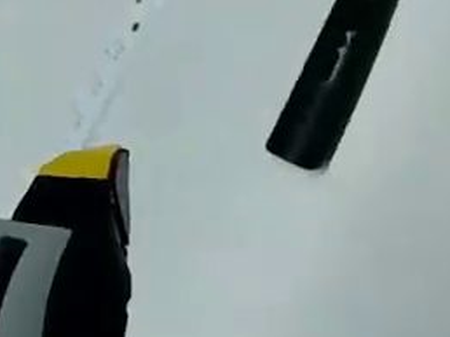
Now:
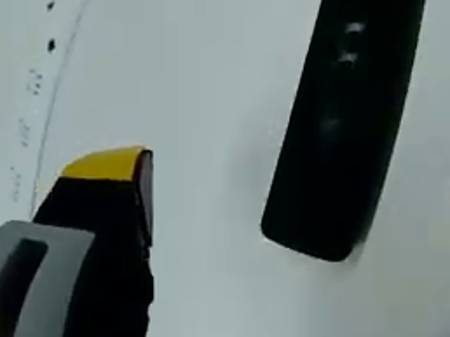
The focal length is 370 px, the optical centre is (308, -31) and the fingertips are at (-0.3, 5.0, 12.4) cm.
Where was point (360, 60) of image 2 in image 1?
[347, 53]
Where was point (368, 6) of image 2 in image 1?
[358, 22]
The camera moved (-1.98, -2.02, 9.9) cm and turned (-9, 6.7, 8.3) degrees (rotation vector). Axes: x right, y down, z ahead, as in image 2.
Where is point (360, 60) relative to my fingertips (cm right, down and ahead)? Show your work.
Same point in image 1: (347, 53)
Lens distortion: small
Corrected for the turn = (347, 53) rotated by (9, -6.7, -8.3) degrees = (311, -10)
Parallax in y = -10 - 60 = -70 px
Pixels from centre = -10 - (-31) = 21 px
Depth = (focal length * move down - pixels from centre * move ahead) / parallax = (370 * (-2.02) - 21 * 9.9) / (-70) = (-747.4 - 207.9) / (-70) = -955.3 / (-70) = 13.6 cm
Right of the camera = (x - centre x) * depth / focal length = (360 - 308) * 13.6 / 370 = 1.9 cm
Down from the camera = (y - centre y) * depth / focal length = (60 - (-31)) * 13.6 / 370 = 3.3 cm
From the fingertips = (right, down, depth) - fingertips = (1.9, 3.3, 13.6) - (-0.3, 5.0, 12.4) = (2.2, -1.7, 1.2) cm
Between the fingers? maybe
